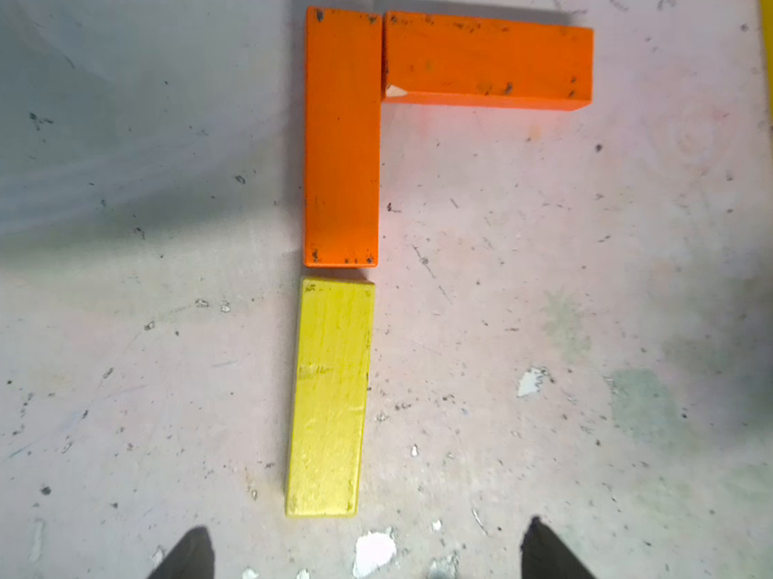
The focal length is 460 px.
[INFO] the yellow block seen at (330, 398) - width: 1.1 inches
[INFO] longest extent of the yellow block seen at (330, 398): 3.5 inches
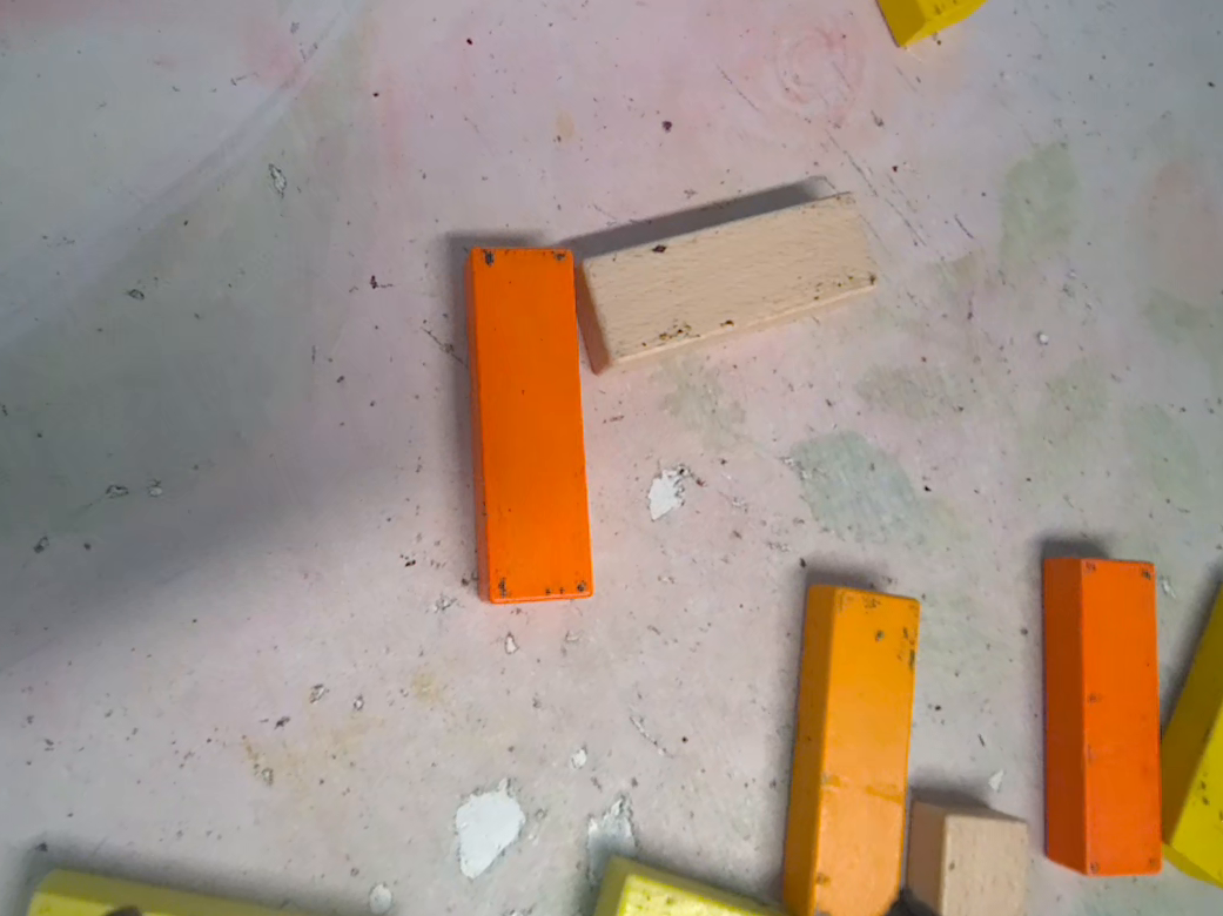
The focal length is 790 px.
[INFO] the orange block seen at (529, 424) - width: 1.2 inches
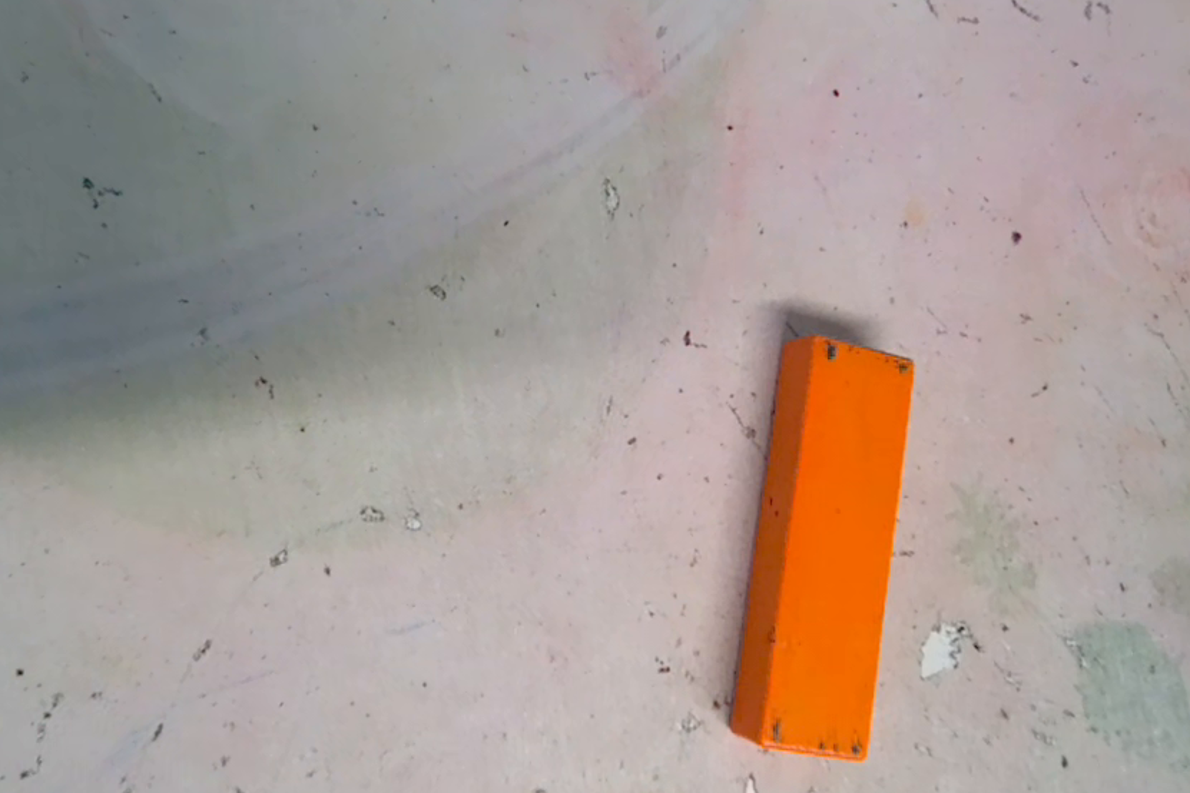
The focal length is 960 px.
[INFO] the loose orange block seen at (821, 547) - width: 1.3 inches
